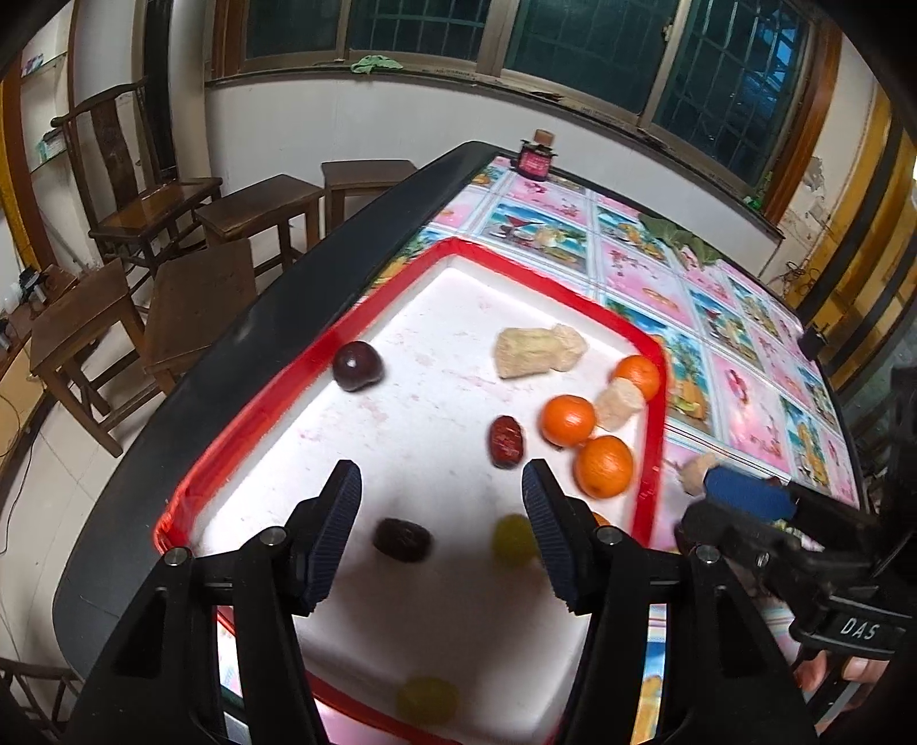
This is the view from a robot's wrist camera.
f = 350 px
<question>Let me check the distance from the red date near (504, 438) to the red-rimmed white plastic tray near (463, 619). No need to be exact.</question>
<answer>It's about 0.10m.</answer>
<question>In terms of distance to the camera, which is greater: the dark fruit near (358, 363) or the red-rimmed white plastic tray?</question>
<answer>The dark fruit is deeper.</answer>
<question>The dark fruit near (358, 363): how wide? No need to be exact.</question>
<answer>Something like 0.03m.</answer>
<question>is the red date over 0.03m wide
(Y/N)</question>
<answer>N.</answer>
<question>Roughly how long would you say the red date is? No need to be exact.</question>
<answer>Approximately 0.03m.</answer>
